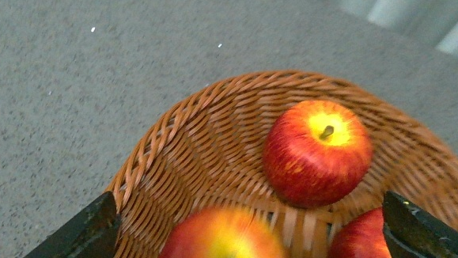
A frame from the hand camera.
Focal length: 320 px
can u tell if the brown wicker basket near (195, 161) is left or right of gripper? left
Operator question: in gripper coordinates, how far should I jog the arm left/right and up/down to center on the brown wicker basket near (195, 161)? 2.3 cm to the left, 6.6 cm down
